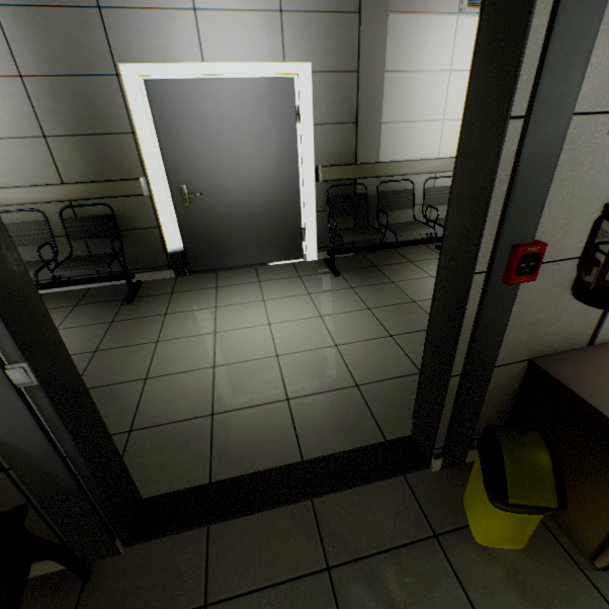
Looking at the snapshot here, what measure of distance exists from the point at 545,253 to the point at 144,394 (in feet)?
8.14

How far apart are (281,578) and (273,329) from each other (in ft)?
6.23

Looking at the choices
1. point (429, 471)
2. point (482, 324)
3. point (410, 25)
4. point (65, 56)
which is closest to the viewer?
point (482, 324)

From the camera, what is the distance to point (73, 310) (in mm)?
3506

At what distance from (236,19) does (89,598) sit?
435 centimetres

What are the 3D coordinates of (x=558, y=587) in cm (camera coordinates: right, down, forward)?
(101, 112, 125)

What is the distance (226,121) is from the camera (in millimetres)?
3518

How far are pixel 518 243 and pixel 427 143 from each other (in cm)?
357

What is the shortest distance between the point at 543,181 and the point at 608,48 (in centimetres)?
36

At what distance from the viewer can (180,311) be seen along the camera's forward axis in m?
3.38

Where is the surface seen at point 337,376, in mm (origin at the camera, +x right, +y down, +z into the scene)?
(245, 536, 2379)

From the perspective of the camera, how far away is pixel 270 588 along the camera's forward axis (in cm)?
130

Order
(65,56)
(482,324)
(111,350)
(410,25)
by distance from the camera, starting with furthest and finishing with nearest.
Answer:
(410,25)
(65,56)
(111,350)
(482,324)

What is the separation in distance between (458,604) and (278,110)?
4.12m

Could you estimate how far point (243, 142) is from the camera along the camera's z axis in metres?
3.64

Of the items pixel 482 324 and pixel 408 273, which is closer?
pixel 482 324

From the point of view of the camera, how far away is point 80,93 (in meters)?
3.18

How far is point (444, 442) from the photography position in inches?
63.8

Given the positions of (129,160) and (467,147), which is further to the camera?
(129,160)

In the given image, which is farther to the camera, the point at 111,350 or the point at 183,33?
the point at 183,33

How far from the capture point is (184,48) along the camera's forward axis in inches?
125

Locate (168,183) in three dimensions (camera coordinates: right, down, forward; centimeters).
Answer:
(-152, -135, 367)

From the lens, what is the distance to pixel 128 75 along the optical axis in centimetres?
317
